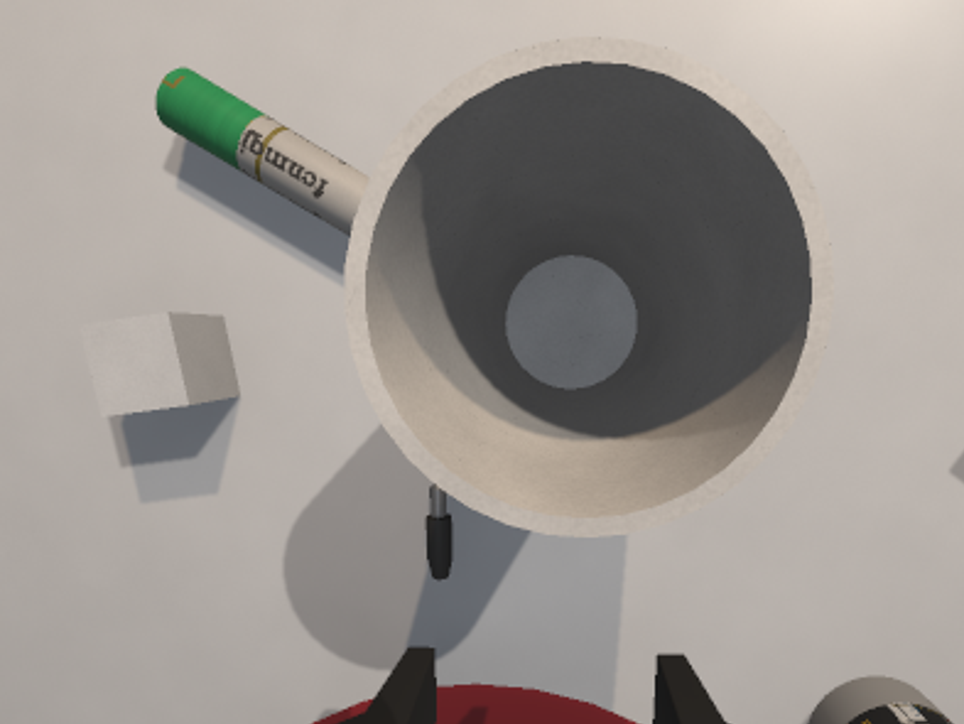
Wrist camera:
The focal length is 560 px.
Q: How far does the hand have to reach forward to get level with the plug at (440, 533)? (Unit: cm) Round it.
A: 9
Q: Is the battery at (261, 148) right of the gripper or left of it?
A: left
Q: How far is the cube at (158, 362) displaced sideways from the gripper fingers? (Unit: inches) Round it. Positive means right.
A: -4
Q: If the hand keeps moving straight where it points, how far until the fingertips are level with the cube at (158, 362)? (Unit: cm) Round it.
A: 7
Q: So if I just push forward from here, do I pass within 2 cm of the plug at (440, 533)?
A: No
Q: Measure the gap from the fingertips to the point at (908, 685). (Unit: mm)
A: 165
